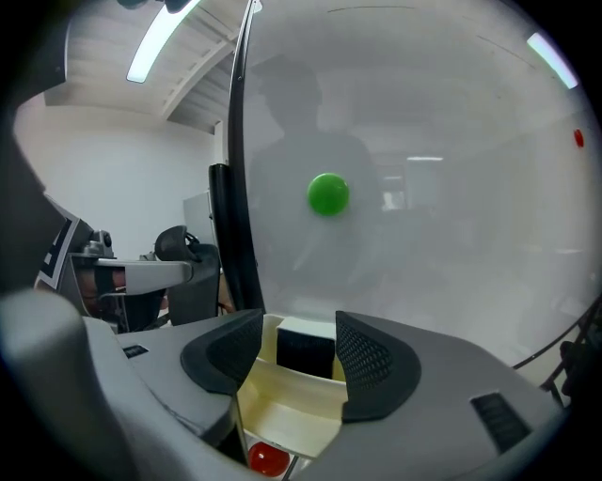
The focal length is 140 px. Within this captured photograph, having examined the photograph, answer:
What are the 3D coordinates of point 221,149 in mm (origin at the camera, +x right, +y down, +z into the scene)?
(-1519, -1692, 2241)

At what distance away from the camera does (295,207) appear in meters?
0.118

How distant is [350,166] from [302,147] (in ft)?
0.143

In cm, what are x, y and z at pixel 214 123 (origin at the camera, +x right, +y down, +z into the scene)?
(-176.6, -235.6, 216.5)

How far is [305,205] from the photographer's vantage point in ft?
0.376

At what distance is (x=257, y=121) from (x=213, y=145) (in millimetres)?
3259

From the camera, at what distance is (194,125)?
1.842 m

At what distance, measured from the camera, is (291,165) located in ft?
0.368

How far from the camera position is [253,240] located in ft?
0.447

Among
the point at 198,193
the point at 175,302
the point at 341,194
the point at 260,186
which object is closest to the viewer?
the point at 341,194

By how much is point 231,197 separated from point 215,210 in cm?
2.0

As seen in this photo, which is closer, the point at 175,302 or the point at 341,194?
the point at 341,194

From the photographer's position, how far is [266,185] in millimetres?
121

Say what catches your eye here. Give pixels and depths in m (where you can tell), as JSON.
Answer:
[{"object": "green magnet", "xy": [328, 193], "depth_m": 0.104}, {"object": "black eraser", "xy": [305, 355]}, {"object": "box", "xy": [282, 403]}]

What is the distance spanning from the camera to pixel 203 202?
1.692 meters

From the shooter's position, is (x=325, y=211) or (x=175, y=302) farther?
(x=175, y=302)

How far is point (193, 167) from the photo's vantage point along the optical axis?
1.943 m

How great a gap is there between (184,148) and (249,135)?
9.502 feet
